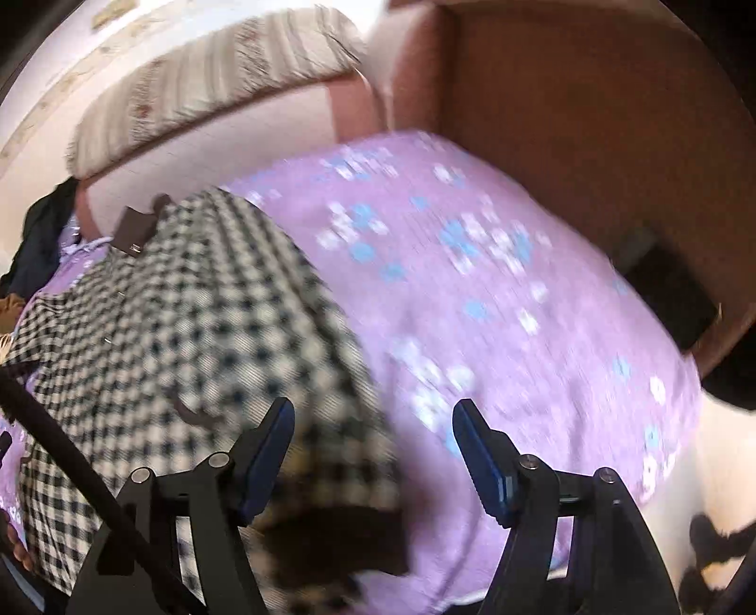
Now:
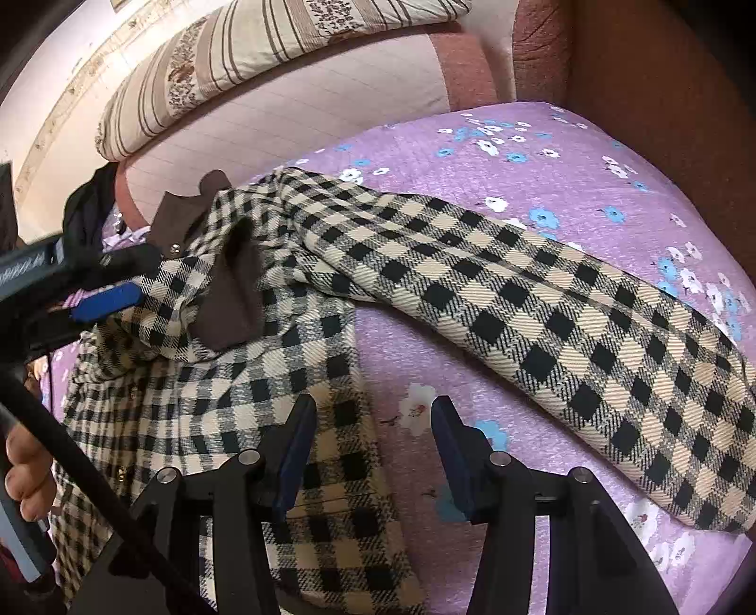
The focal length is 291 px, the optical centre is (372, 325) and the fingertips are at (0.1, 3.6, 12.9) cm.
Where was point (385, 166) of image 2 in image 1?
[275, 192]
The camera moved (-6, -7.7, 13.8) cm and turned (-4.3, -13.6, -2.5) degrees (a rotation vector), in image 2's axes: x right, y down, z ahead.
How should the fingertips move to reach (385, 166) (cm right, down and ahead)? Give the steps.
Match in image 1: (275, 192)
Lens distortion: too large to triangulate
Depth ≈ 28.1 cm
Right of the camera ≈ 1.4 cm
Down from the camera ≈ -17.2 cm
Offset = (right, down, depth) - fingertips = (1.4, -17.2, 28.1) - (0.1, 3.6, 12.9) = (1.3, -20.8, 15.2) cm
Between the fingers? no
